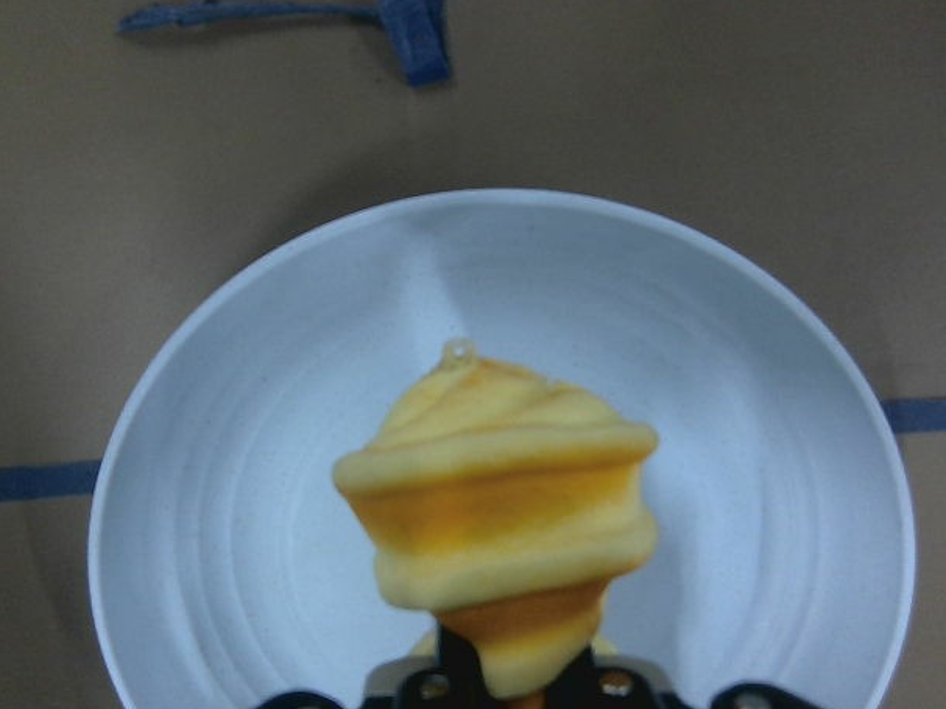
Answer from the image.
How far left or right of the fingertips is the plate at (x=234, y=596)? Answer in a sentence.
The horizontal offset in the image from the tool tip to the plate is 7.1 cm to the left.
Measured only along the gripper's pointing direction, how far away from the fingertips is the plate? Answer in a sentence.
Depth-wise, along the approach, the plate lies in front of the fingers by 3.6 cm.
